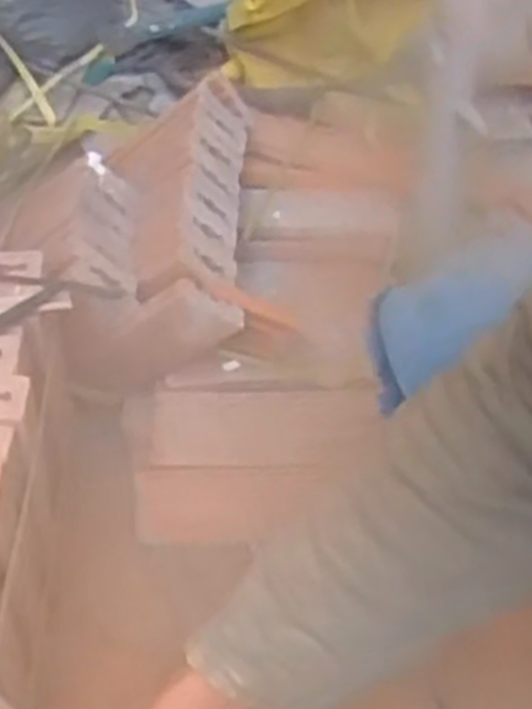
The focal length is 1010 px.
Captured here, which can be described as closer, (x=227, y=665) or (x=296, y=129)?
(x=227, y=665)

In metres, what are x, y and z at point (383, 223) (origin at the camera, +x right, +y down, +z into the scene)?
(0.115, -0.130, 0.993)

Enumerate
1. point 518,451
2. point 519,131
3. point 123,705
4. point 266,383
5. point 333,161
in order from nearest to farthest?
point 518,451 < point 123,705 < point 266,383 < point 333,161 < point 519,131

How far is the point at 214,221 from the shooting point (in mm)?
878

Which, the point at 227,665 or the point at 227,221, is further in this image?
the point at 227,221

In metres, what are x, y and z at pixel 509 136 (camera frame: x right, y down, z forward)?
(0.293, -0.264, 1.219)

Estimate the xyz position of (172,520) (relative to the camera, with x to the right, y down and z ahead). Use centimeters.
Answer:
(-7.5, 13.2, 81.0)

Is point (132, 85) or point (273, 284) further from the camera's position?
point (132, 85)

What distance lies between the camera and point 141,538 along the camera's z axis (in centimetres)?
80.5

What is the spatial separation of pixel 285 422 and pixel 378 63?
57.1 centimetres

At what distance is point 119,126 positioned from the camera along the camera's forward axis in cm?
114.9

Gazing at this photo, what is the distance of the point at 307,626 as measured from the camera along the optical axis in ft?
1.550

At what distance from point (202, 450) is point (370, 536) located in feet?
1.221

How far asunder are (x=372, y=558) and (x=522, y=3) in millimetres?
1334

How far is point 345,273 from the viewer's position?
37.61 inches

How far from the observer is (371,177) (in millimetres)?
1027

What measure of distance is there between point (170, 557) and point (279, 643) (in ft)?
1.078

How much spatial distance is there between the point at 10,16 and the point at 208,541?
2.394 ft

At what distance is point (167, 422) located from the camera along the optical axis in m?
0.828

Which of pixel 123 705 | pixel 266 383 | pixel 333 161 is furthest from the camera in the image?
pixel 333 161

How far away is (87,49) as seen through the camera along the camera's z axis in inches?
48.40

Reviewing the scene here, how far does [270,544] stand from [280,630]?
33.1cm

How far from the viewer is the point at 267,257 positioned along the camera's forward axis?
96.7 cm
